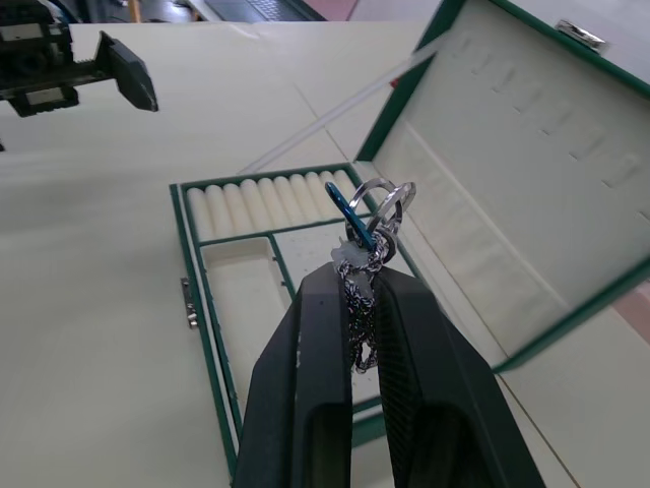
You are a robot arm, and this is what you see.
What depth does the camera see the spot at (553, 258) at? 0.238 m
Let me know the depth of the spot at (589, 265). 0.220 m
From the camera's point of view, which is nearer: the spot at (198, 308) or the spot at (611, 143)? the spot at (611, 143)
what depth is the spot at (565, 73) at 0.232 m
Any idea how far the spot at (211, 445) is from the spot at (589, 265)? 0.254 m
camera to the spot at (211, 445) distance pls 0.257 m
